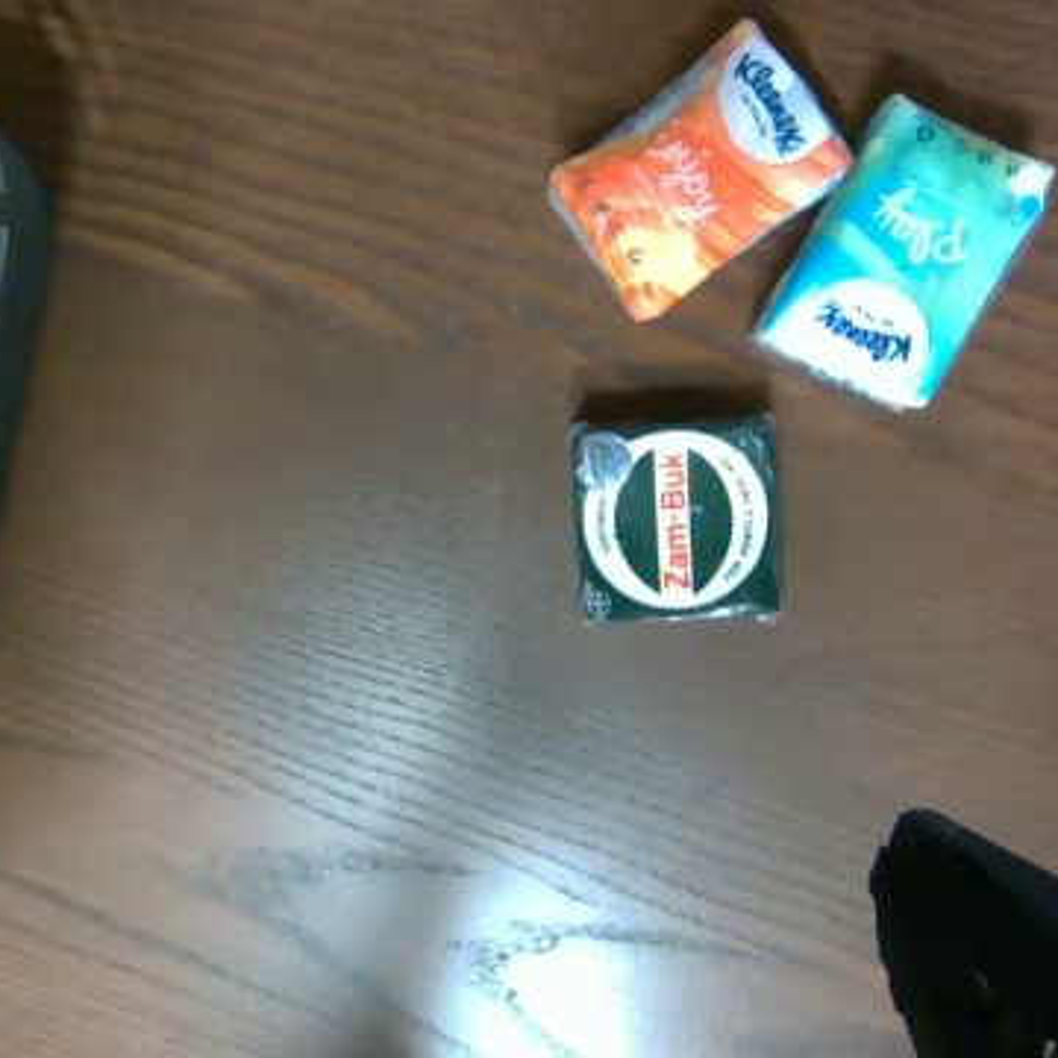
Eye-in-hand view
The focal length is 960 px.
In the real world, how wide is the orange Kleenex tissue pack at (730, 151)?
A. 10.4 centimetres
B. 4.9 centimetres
B
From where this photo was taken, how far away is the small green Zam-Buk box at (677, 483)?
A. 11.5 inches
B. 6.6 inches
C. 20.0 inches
A
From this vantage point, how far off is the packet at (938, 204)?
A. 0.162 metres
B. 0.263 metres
B
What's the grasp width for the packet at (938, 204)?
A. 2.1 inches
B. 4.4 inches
A
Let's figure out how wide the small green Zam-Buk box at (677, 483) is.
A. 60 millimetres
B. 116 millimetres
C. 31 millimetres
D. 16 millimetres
A
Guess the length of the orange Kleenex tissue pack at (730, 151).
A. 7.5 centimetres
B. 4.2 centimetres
A
